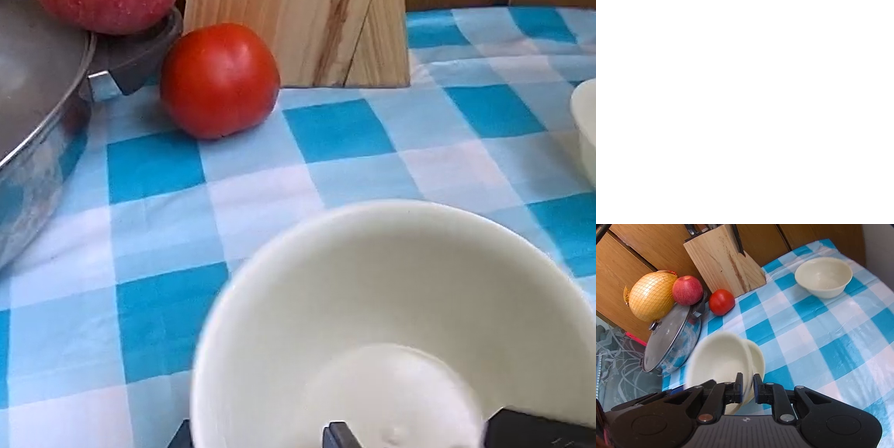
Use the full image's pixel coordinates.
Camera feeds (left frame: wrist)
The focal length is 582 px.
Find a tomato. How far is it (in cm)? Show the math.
Position in the image: (220, 79)
Endpoints: (160, 100), (276, 61)
Size in pixels = sqrt((276 - 160)^2 + (100 - 61)^2) = 122 px
True size ≈ 6.9 cm
Distance = focal length * true size / size in pixels = 582 * 6.9 / 122 = 32.9 cm
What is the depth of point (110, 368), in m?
0.25
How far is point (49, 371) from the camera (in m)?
0.25
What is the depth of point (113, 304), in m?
0.27
